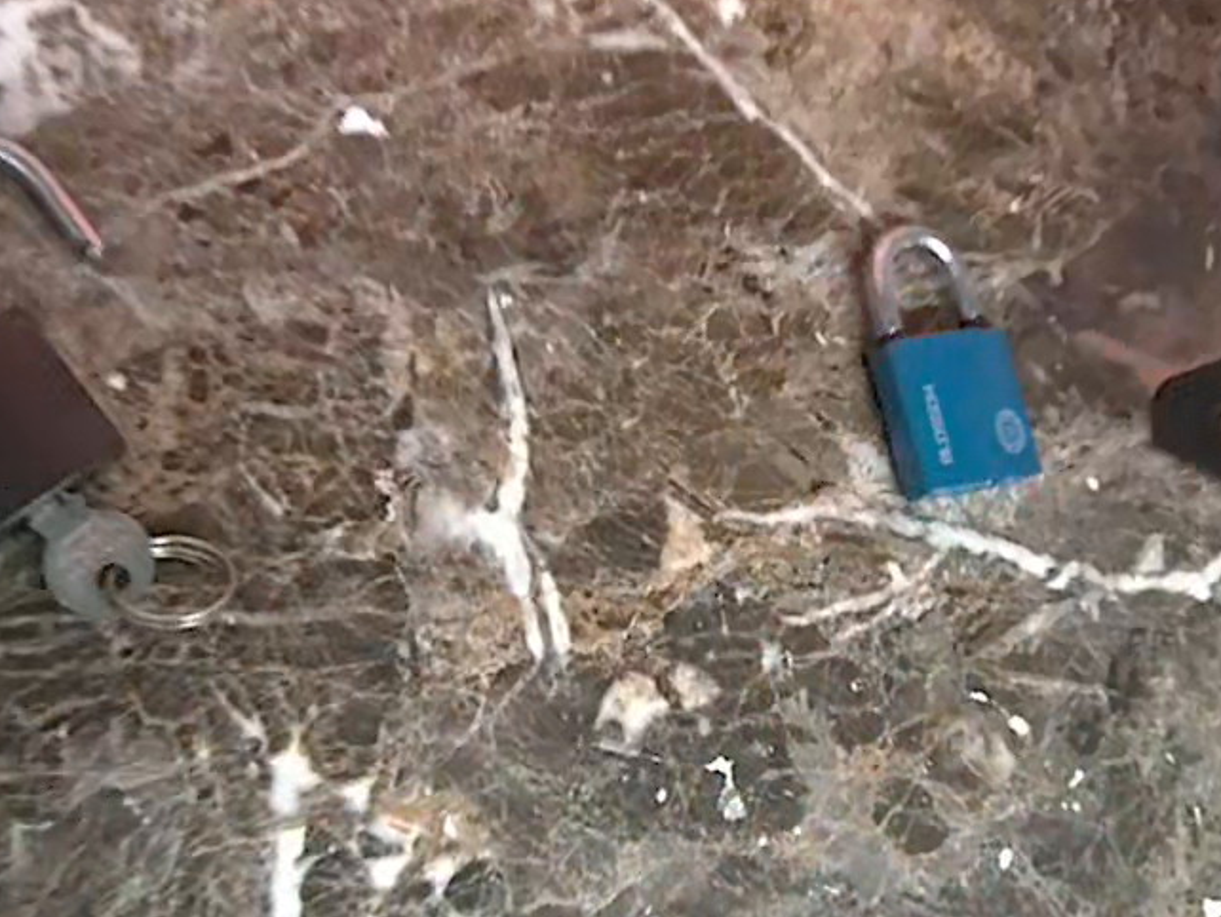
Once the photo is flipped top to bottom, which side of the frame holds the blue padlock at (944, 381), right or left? right
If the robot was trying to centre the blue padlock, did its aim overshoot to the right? no
